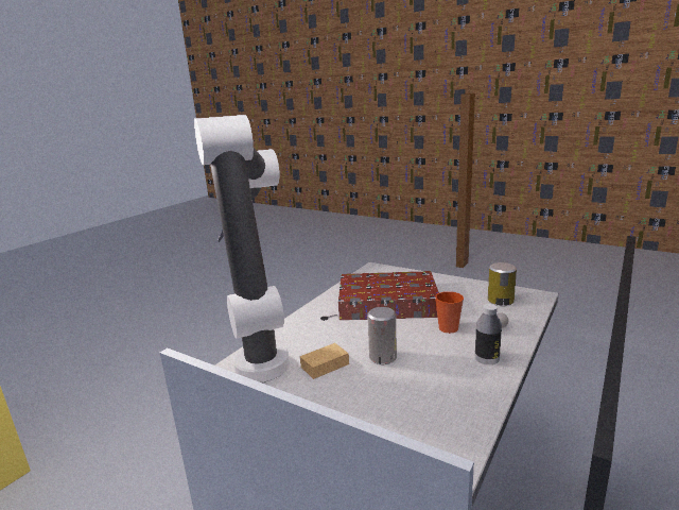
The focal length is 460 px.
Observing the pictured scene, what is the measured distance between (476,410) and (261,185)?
775 mm

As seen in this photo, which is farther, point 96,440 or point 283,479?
point 96,440

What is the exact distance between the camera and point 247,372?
1034mm

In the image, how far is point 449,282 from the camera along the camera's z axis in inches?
59.60

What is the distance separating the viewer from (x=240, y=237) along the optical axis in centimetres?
100.1

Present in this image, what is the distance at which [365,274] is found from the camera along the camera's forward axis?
145.9 centimetres

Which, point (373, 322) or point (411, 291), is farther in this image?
point (411, 291)

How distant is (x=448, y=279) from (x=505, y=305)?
0.805ft

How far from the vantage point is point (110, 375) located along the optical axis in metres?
2.296

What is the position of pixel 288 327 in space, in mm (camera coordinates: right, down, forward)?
(-143, 202, 1281)

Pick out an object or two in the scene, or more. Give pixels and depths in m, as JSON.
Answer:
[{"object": "can", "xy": [382, 335], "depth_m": 1.052}, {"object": "box", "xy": [324, 360], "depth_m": 1.056}, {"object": "bottle", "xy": [488, 336], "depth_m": 1.034}]

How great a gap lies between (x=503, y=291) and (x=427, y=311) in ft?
0.755

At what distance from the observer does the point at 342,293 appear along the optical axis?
4.368 feet

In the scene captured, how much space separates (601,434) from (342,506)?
464mm

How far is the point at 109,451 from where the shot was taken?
5.895 ft

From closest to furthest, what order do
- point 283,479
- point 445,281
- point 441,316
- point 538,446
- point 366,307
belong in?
1. point 283,479
2. point 441,316
3. point 366,307
4. point 445,281
5. point 538,446

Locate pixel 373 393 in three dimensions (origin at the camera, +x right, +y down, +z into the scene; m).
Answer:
(0.074, 0.295, 0.983)

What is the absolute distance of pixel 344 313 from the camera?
4.254 feet
